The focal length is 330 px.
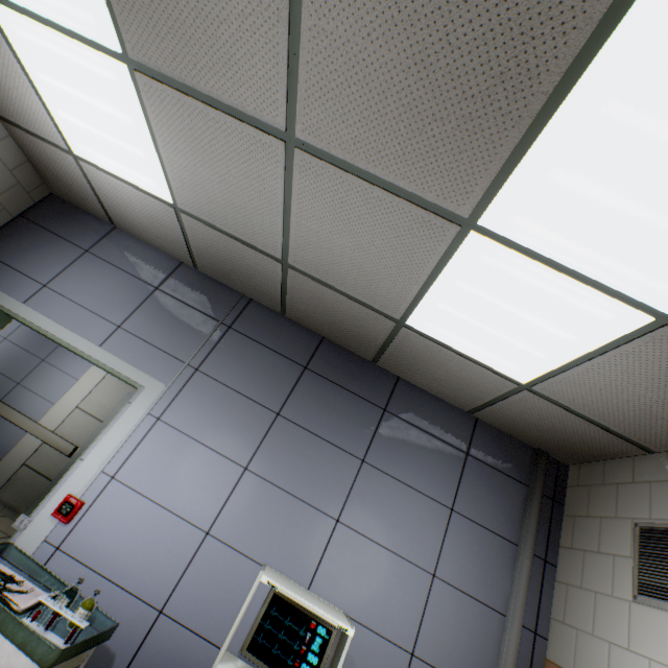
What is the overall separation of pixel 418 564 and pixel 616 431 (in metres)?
1.72

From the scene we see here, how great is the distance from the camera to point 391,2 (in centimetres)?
112

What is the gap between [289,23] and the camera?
131 centimetres

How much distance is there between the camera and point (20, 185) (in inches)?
127

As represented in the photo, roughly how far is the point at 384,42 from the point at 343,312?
1.78 meters

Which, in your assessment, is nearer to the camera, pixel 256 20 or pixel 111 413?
pixel 256 20

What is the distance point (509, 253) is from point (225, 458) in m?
2.42

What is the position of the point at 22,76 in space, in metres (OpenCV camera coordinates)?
(-2.12, -1.75, 2.28)

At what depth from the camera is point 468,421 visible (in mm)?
3094

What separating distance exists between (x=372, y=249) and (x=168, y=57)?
1.42 m

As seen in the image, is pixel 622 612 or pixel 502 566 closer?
pixel 622 612

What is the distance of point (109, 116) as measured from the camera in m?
2.19

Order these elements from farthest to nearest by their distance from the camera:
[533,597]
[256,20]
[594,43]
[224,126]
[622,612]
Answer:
[533,597] → [622,612] → [224,126] → [256,20] → [594,43]

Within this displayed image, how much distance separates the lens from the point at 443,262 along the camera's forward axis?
1896 millimetres

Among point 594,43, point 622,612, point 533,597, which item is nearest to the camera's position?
point 594,43

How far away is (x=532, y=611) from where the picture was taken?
2.49m

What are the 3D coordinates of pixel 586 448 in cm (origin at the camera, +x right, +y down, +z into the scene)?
(203, 92, 269)

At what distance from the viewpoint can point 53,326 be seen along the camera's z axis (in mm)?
2881

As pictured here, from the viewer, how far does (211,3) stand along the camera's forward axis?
1.38 m

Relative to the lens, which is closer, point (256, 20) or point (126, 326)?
point (256, 20)

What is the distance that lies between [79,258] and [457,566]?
14.0 ft

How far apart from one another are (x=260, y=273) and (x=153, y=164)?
107 centimetres

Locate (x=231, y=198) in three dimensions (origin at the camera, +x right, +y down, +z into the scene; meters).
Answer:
(-0.70, -0.92, 2.28)
